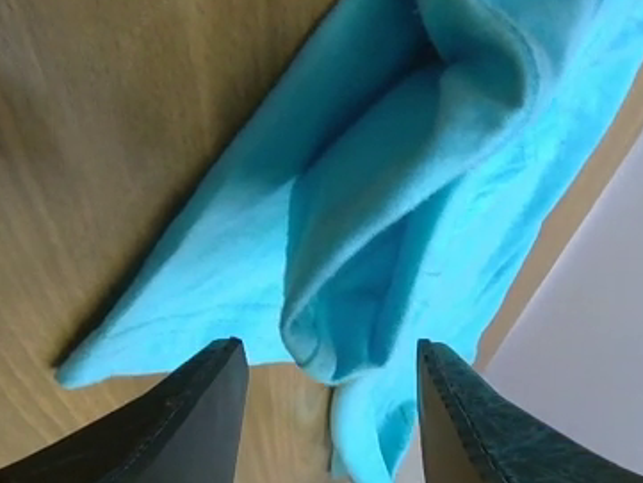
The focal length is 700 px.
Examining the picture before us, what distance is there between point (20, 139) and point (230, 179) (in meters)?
0.054

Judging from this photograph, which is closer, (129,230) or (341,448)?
(129,230)

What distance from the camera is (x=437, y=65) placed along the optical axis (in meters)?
0.188

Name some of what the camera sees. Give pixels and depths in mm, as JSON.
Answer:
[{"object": "cloth", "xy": [442, 147], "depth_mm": 145}]

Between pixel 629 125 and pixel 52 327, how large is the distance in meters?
0.487

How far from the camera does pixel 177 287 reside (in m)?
0.194

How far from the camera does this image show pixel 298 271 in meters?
0.157

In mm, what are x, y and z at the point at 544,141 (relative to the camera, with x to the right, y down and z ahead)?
(112, -50, 346)

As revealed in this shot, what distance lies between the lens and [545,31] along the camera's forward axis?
0.153 m

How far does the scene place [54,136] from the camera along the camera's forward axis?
13.4 cm

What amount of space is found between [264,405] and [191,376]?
23.1cm

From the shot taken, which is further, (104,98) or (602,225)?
(602,225)

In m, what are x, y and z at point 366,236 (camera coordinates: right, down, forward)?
(0.010, -0.001, 0.150)

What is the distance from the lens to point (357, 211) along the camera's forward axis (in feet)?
0.501

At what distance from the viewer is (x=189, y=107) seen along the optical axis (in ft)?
0.508

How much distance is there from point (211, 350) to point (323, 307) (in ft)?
0.126

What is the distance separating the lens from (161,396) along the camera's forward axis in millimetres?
109

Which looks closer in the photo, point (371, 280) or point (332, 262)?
point (332, 262)
